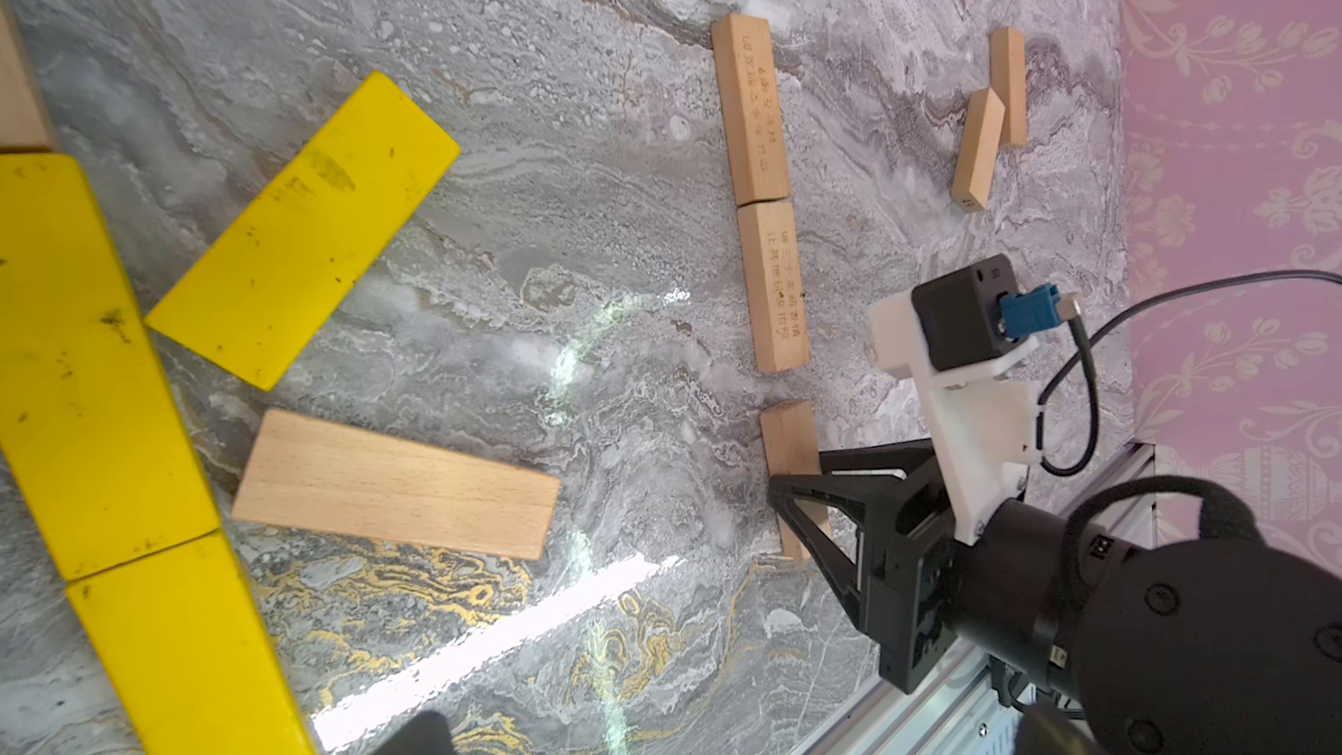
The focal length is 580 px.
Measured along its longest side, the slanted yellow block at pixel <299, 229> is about 0.089 m.
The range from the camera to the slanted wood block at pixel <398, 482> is 0.180 m.
